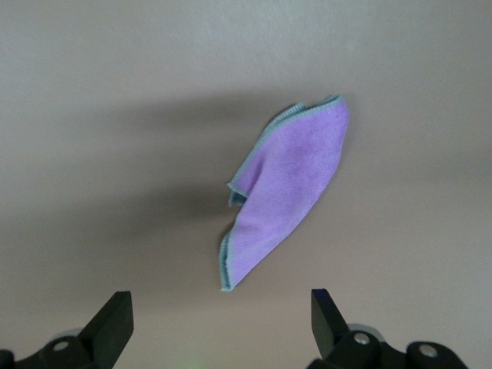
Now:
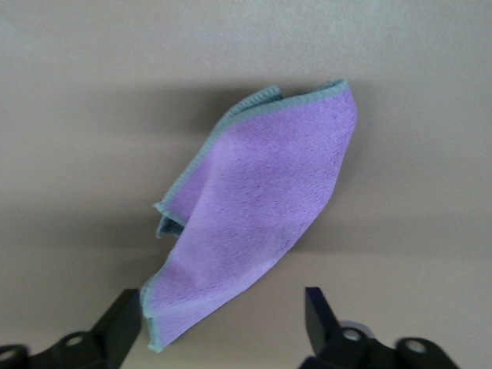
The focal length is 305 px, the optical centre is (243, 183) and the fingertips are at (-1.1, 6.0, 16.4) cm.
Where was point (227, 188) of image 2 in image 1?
[279, 164]
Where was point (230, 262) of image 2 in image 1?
[283, 211]
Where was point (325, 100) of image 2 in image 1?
[331, 108]
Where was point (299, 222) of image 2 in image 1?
[321, 183]
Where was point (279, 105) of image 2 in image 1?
[306, 113]
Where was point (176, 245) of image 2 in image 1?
[243, 209]
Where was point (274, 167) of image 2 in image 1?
[305, 149]
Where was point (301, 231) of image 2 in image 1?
[322, 189]
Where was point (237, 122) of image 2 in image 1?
[281, 125]
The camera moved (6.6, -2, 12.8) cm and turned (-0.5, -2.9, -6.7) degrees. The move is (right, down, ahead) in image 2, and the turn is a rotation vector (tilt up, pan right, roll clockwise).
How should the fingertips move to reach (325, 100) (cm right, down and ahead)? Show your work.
In image 1: (331, 108)
Lens distortion: small
With the camera's turn undone = (331, 108) rotated by (0.5, 2.9, 6.7) degrees = (357, 116)
Shift in x = 357 - 325 = 32 px
Pixels from centre = 357 - 243 = 114 px
Depth = (focal length · move right - pixels from centre · move ahead) / shift = (305 · 6.6 - 114 · 12.8) / 32 = (2013 - 1459.2) / 32 = 553.8 / 32 = 17.3 cm
Right of the camera = (x - centre x) · depth / focal length = (325 - 243) · 17.3 / 305 = 4.7 cm
Down from the camera = (y - centre y) · depth / focal length = (100 - 183) · 17.3 / 305 = -4.7 cm
Offset = (right, down, depth) - fingertips = (4.7, -4.7, 17.3) - (-1.1, 6.0, 16.4) = (5.8, -10.7, 0.9) cm
Would the fingertips close on that exact spot? no
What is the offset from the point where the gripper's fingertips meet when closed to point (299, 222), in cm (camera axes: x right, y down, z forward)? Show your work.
In image 1: (321, 183)
Lens distortion: small
With the camera's turn undone = (321, 183) rotated by (0.5, 2.9, 6.7) degrees = (337, 190)
Shift in x = 337 - 299 = 38 px
Pixels from centre = 337 - 243 = 94 px
Depth = (focal length · move right - pixels from centre · move ahead) / shift = (305 · 6.6 - 94 · 12.8) / 38 = (2013 - 1203.2) / 38 = 809.8 / 38 = 21.3 cm
Right of the camera = (x - centre x) · depth / focal length = (299 - 243) · 21.3 / 305 = 3.9 cm
Down from the camera = (y - centre y) · depth / focal length = (222 - 183) · 21.3 / 305 = 2.7 cm
Offset = (right, down, depth) - fingertips = (3.9, 2.7, 21.3) - (-1.1, 6.0, 16.4) = (5.0, -3.3, 4.9) cm
Would the fingertips close on that exact spot? no
